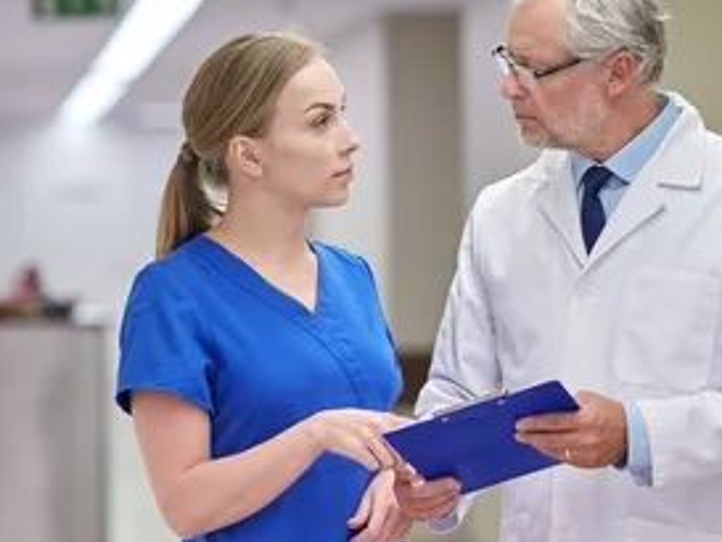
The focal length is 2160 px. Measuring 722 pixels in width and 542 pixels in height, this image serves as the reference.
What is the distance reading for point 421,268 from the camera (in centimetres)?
1278

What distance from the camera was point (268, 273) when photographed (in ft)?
9.38

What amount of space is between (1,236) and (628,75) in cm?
2229

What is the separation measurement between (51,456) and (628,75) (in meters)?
7.21

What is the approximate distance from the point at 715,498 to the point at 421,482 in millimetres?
437

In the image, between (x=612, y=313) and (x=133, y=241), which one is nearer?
(x=612, y=313)

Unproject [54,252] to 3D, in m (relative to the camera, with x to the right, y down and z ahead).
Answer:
(-3.51, -0.21, 25.02)

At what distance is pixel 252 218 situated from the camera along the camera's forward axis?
2.88 meters

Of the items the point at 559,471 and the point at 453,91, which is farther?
the point at 453,91

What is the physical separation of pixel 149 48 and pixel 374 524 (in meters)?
11.4

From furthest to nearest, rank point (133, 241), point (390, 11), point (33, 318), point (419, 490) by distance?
point (133, 241)
point (390, 11)
point (33, 318)
point (419, 490)

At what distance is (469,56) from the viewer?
10.2m

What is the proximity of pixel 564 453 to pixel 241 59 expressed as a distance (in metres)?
0.69

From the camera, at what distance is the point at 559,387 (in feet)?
8.25

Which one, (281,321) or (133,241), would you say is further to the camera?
(133,241)

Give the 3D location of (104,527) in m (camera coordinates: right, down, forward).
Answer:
(-1.14, 1.14, 9.74)

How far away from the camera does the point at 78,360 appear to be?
9942 millimetres

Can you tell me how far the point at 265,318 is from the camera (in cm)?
280

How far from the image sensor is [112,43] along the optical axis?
13.6 meters

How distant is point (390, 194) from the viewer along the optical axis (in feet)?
41.9

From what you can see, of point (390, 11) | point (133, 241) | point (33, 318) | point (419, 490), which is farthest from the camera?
point (133, 241)

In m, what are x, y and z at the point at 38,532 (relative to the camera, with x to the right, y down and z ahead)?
(-1.43, 1.16, 9.74)

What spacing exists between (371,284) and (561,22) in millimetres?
451
